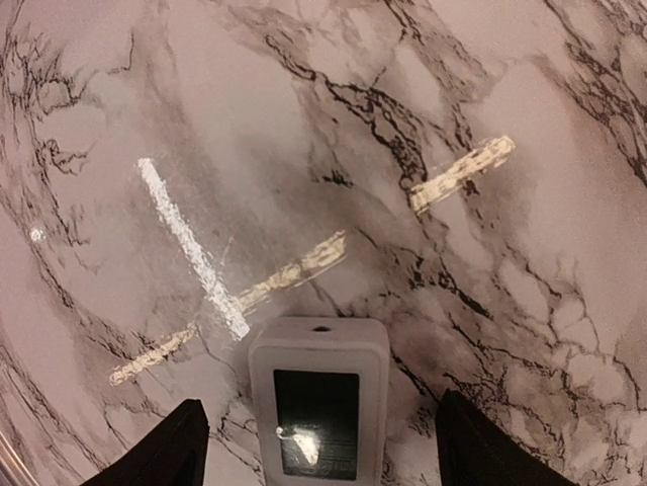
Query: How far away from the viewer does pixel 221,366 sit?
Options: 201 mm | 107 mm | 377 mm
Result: 107 mm
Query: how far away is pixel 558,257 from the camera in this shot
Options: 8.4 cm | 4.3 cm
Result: 8.4 cm
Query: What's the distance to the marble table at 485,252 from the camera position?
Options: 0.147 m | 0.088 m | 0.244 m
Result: 0.088 m
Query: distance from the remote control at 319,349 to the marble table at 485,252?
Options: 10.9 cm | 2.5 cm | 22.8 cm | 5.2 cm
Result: 5.2 cm
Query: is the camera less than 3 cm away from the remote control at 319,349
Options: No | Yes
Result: No
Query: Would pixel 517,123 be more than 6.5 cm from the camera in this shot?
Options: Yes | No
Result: Yes
